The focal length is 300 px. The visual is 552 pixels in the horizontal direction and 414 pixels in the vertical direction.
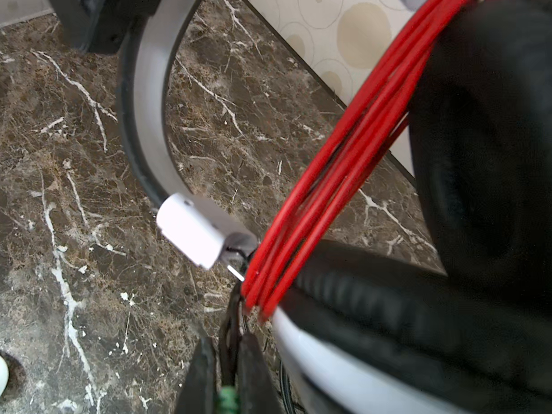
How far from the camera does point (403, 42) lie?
0.350ft

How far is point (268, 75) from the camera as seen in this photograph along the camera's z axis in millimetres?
576

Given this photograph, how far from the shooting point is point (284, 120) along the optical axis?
547 mm

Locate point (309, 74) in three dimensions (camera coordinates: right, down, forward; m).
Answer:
(0.063, -0.251, 0.608)

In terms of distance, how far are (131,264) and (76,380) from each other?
13.0 centimetres

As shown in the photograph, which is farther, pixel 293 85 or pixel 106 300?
pixel 293 85

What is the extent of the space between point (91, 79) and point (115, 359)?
1.337 feet

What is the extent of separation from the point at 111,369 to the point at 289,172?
35.5 cm

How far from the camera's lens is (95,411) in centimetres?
32.3

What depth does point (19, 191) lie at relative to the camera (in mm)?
365

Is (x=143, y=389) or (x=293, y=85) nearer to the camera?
(x=143, y=389)

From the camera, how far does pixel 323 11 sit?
1.857 feet

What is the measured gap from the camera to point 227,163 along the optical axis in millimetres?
481

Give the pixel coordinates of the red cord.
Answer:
(357,123)

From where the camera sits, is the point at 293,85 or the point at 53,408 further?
the point at 293,85

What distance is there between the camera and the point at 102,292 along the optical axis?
1.187 feet

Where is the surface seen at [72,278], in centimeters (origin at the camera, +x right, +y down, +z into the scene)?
(-25.8, 8.5, 35.5)

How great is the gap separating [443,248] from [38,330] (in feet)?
1.355
